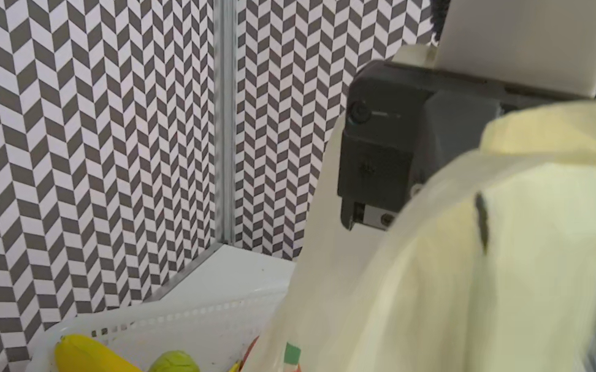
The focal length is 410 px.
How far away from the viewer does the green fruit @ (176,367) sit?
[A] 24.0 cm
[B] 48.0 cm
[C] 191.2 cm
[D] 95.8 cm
B

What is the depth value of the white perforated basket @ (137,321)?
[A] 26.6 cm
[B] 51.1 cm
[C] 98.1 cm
B

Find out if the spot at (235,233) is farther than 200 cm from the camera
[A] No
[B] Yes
A

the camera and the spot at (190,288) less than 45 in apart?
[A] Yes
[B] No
A

